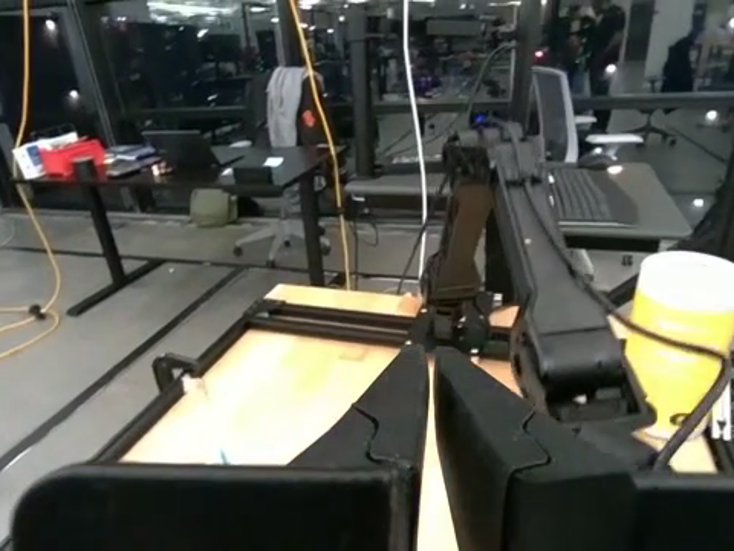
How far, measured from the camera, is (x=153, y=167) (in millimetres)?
2480

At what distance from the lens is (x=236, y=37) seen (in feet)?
11.60

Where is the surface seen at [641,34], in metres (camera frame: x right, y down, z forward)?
(1.827, -1.602, 3.224)

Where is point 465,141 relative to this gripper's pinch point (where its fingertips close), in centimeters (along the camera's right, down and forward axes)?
(9.0, -16.0, 40.7)

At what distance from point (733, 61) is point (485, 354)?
11.667ft

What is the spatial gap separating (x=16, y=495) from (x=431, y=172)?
5.776 feet

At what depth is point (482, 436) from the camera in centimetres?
6.8

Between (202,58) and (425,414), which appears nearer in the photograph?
(425,414)

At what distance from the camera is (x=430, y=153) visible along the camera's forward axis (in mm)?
1198

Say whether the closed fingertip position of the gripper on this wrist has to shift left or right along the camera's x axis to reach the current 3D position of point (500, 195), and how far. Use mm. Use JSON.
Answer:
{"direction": "right", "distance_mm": 111}

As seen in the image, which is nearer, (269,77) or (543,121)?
(543,121)

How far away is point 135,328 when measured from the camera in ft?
8.77

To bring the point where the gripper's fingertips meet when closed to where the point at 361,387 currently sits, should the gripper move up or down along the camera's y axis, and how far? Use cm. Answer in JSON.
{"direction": "down", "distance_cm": 15.0}

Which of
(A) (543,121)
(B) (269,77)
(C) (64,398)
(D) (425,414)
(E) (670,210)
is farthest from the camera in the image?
(B) (269,77)

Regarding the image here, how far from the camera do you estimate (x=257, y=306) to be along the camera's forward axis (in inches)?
37.96

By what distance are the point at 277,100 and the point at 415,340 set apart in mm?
2833

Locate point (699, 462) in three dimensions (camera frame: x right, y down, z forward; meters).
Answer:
(0.401, 0.226, 0.577)

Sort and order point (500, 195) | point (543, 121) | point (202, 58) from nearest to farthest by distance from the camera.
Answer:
point (500, 195) → point (543, 121) → point (202, 58)

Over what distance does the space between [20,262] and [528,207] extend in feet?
13.63

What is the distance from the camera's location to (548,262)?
403 mm

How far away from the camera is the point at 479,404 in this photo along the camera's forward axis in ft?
0.25

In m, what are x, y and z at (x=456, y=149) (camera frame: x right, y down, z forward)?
(0.097, -0.136, 0.531)

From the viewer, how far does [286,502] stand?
0.116 feet

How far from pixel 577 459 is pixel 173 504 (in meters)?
0.05

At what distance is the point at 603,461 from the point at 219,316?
2.80 meters

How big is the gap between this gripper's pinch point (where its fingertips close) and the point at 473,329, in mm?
712

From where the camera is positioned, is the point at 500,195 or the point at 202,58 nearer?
the point at 500,195
